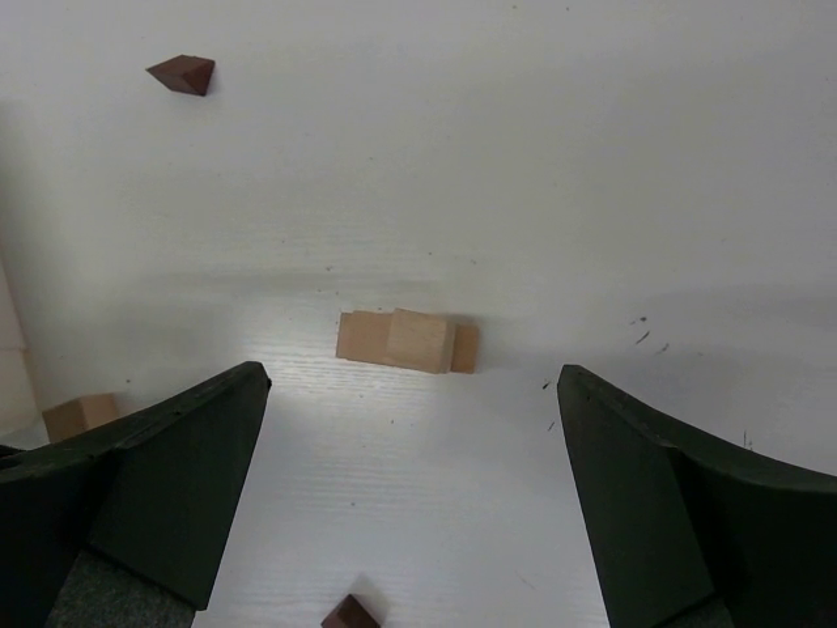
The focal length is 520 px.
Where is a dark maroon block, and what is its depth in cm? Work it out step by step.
Position in the image: (187, 75)
Opposite edges: (176, 91), (183, 55)
Size in the image = sqrt((183 - 176)**2 + (91 - 55)**2) = 37 px
Real size ~ 2.8 cm
Distance = focal length * real size / size in the image = 520 * 2.8 / 37 = 39.4 cm
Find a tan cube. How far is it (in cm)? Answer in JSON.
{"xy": [80, 415], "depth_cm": 33.8}
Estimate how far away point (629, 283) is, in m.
0.33
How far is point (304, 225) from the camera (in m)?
0.36
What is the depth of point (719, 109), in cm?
33.1
